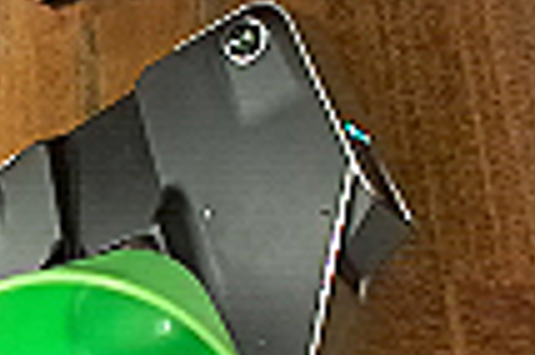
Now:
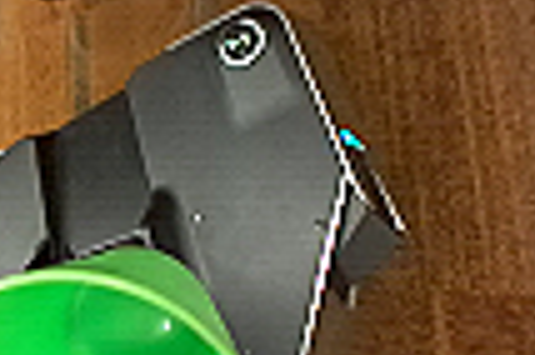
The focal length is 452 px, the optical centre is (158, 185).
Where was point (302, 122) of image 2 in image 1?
[307, 117]
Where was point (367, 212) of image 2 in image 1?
[373, 202]
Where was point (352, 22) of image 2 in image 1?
[357, 18]
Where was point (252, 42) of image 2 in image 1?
[256, 40]
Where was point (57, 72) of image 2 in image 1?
[67, 78]
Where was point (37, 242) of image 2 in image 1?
[52, 243]
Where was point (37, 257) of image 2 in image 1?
[52, 257]
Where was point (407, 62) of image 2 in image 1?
[412, 56]
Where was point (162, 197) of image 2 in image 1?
[172, 194]
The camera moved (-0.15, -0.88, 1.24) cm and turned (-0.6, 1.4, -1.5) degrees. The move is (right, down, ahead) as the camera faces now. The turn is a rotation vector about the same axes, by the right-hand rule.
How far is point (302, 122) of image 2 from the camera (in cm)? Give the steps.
Match in image 1: (307, 117)
Lens distortion: small
Corrected for the turn = (307, 117) rotated by (0.6, -1.4, 1.5) degrees = (297, 116)
Parallax in y = 116 − 122 = -6 px, too small to triangulate
Estimated depth ≈ 47.5 cm
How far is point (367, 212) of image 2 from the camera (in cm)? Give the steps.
Match in image 1: (373, 202)
Lens distortion: small
Corrected for the turn = (373, 202) rotated by (0.6, -1.4, 1.5) degrees = (359, 203)
Parallax in y = 203 − 212 = -9 px, too small to triangulate
Estimated depth ≈ 43.7 cm
